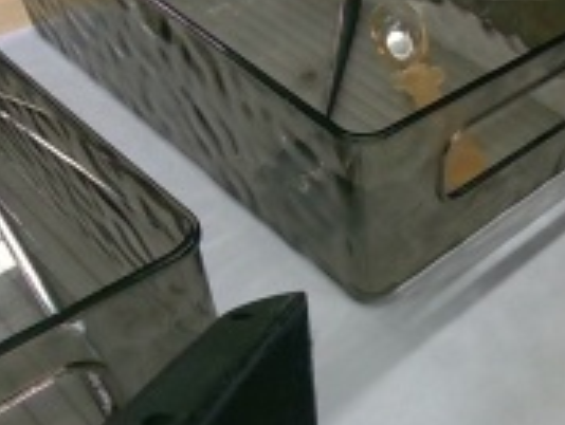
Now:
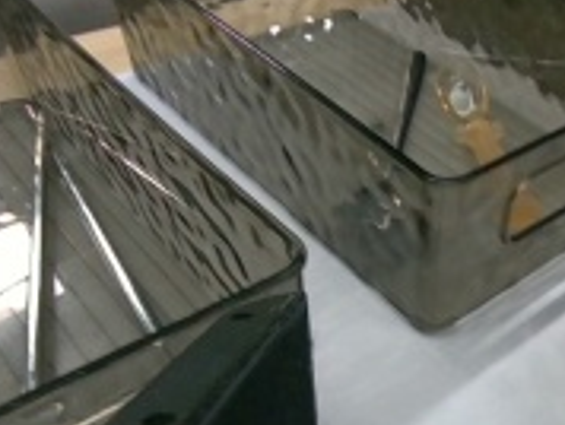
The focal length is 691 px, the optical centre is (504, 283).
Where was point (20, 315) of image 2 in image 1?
out of view
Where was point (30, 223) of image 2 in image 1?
out of view
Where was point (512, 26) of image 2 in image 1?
out of view
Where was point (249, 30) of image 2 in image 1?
out of view
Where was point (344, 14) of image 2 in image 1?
out of view
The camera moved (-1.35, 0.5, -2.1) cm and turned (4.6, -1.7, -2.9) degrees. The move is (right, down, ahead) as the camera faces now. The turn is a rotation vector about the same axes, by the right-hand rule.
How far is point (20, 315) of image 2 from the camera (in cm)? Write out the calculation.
In image 1: out of view, so can't triangulate
Depth by eye ≈ 25.3 cm
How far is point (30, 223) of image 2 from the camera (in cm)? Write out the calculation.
In image 1: out of view, so can't triangulate
Depth by eye ≈ 28.7 cm
